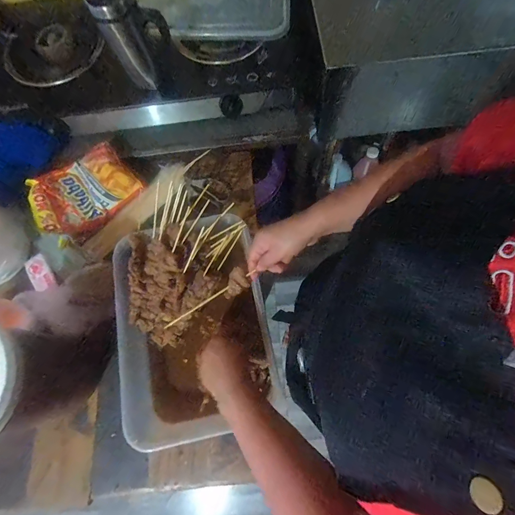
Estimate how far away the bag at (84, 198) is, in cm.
66.7
